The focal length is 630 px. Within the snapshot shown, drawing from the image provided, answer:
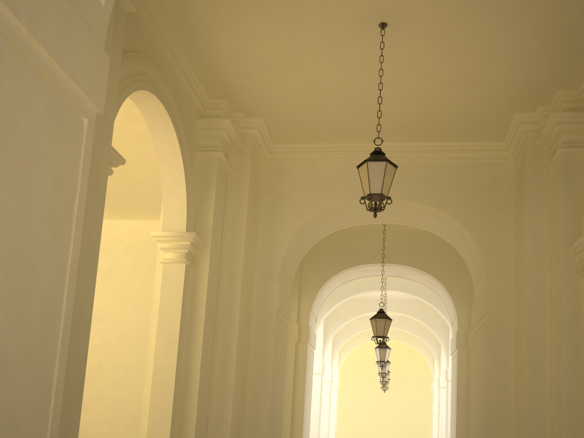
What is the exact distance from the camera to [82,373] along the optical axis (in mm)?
5633

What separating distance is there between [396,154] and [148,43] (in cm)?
499

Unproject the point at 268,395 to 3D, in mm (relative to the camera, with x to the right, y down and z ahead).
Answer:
(-411, 3055, 10608)

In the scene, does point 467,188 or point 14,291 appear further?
point 467,188

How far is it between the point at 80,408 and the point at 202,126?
570cm

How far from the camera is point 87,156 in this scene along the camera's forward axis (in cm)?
431

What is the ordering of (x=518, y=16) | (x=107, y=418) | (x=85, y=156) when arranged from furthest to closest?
(x=107, y=418), (x=518, y=16), (x=85, y=156)

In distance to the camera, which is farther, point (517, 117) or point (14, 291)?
point (517, 117)

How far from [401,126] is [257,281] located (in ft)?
11.9

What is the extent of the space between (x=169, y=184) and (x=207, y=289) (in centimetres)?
166

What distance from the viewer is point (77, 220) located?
4.14 metres

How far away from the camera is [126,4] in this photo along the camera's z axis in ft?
22.4

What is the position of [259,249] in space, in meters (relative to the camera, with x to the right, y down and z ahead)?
(-0.59, 0.56, 11.50)

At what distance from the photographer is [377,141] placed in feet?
37.8

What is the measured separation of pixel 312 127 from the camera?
11186 millimetres

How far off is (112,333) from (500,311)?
10057 millimetres

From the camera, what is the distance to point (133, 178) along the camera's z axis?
14.2 m

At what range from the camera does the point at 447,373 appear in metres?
23.1

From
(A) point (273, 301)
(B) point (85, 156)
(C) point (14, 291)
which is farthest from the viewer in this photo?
(A) point (273, 301)

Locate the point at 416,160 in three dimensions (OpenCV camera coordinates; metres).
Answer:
(2.23, -1.02, 11.58)

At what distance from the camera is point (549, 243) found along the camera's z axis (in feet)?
31.6

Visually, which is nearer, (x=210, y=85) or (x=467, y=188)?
(x=210, y=85)

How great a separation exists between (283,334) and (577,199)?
18.3 feet
